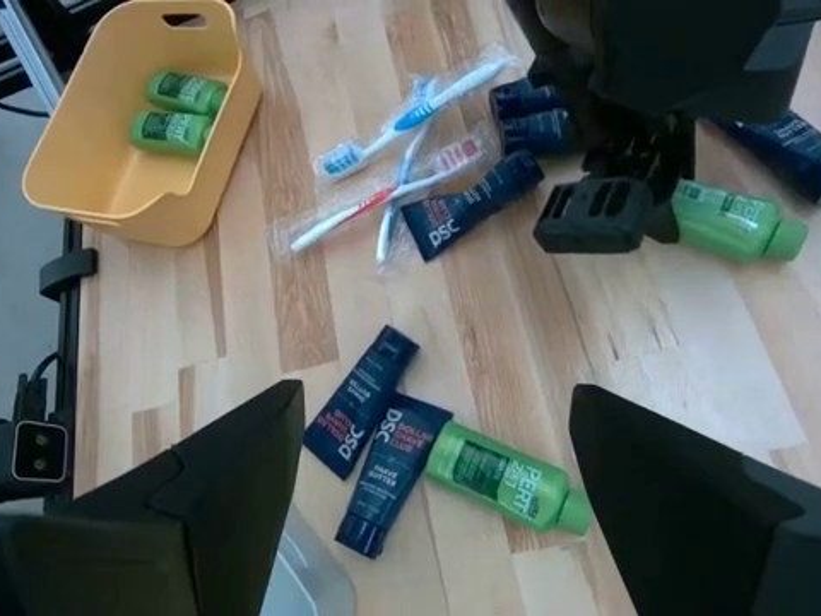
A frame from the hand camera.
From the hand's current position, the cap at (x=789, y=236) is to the right.
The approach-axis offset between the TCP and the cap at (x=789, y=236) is 223 millimetres.
